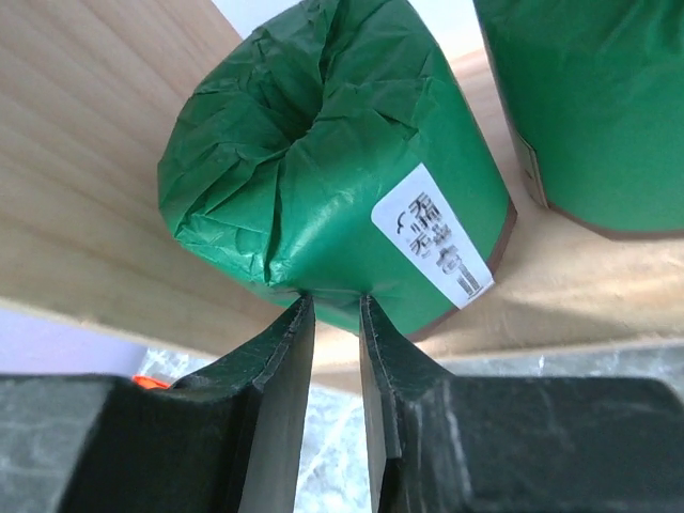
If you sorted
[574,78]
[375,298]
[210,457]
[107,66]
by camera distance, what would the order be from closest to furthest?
[210,457], [574,78], [375,298], [107,66]

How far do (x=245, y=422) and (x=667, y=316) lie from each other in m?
0.169

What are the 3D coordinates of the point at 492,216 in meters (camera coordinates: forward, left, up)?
(0.160, -0.054, 0.015)

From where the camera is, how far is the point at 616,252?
17.7 cm

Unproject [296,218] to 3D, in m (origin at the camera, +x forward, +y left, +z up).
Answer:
(0.121, 0.015, 0.010)

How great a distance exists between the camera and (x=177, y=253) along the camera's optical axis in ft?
0.616

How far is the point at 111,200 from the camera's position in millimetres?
164

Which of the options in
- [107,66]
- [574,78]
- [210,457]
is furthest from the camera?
[107,66]

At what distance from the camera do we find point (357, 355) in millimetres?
213

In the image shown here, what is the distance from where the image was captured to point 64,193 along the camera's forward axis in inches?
5.87

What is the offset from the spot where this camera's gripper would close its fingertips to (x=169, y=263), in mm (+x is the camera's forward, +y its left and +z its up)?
(33, 73, 15)

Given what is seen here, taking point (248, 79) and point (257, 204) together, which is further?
point (248, 79)

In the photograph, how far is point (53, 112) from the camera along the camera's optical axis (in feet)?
0.499

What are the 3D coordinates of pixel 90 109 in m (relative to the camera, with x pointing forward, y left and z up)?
(0.165, 0.103, 0.058)

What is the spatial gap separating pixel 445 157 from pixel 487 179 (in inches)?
1.20

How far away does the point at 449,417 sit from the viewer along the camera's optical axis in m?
0.033

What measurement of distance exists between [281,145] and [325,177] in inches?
1.14

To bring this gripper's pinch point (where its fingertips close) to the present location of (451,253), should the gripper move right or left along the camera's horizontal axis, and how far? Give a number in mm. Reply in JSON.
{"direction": "right", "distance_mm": 42}

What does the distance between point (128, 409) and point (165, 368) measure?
1.967 ft

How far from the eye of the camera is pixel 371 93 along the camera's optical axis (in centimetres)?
12.1

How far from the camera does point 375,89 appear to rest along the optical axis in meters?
0.121

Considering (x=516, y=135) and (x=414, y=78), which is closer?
(x=414, y=78)

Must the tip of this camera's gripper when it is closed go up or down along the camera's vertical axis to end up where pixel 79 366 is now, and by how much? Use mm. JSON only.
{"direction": "down", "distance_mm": 131}

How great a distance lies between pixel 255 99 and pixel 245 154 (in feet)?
0.088

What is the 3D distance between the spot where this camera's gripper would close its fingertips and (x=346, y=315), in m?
0.013

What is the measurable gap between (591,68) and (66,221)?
0.551ft

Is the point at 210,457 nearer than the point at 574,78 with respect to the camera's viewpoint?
Yes
